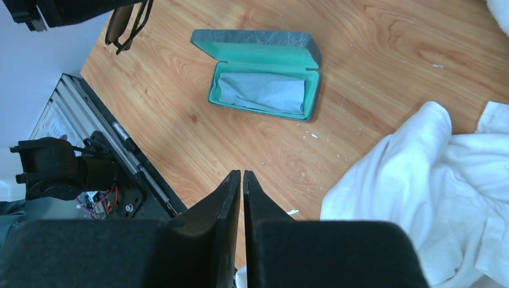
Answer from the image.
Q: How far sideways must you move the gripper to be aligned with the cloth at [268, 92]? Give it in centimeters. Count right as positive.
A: +2.7
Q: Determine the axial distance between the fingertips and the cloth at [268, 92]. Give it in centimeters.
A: 20.2
